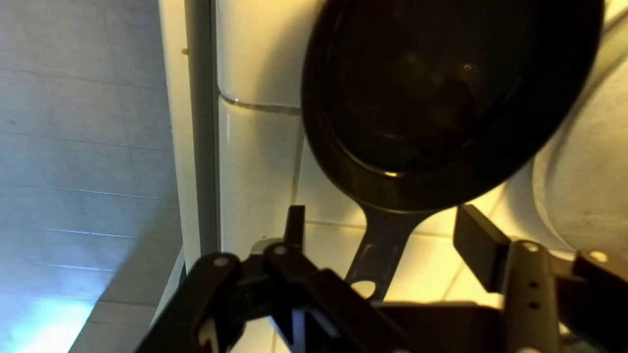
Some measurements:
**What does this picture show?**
A black skillet rests on a white tiled counter, with dark gripper fingers on either side of its handle.

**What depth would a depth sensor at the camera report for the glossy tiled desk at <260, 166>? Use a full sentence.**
As far as I can tell, the glossy tiled desk at <260, 166> is 18.0 cm from the camera.

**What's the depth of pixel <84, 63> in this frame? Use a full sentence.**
Pixel <84, 63> appears at a camera distance of 106.5 cm.

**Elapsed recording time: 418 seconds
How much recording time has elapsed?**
The elapsed recording time is 418 seconds.

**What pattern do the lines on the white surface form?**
Grid

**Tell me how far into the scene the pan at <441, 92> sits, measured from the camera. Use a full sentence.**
The distance from the camera to the pan at <441, 92> is 14.7 cm.

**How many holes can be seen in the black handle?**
One hole

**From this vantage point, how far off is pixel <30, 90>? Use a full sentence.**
Seen from the camera, pixel <30, 90> lies at a depth of 111.1 cm.

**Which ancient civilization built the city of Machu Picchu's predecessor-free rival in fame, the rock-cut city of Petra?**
The Nabataeans

